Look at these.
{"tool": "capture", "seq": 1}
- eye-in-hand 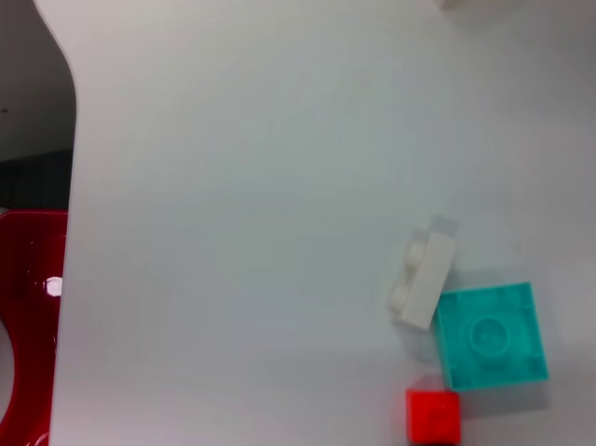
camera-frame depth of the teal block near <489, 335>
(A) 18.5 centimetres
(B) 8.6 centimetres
A
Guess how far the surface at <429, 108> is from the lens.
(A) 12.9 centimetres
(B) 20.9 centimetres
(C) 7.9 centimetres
B
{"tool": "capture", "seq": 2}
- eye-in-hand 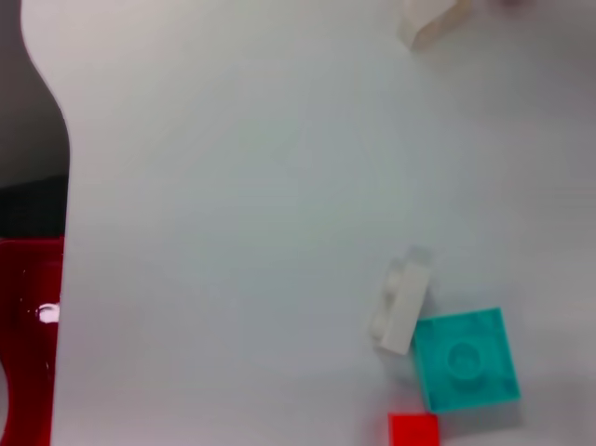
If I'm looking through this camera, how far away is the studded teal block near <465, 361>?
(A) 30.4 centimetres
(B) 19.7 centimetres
B
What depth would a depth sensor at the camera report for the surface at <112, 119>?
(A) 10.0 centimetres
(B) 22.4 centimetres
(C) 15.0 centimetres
B
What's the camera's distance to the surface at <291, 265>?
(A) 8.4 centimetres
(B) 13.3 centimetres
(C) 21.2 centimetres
C
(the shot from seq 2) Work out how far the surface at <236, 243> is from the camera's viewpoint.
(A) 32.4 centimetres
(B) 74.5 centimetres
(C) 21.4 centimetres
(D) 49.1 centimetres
C
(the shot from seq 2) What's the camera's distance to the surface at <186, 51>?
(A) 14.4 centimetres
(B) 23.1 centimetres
B
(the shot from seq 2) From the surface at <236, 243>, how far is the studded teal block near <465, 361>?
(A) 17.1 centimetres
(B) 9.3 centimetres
B
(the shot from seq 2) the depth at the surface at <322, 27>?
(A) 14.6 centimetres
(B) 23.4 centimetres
B
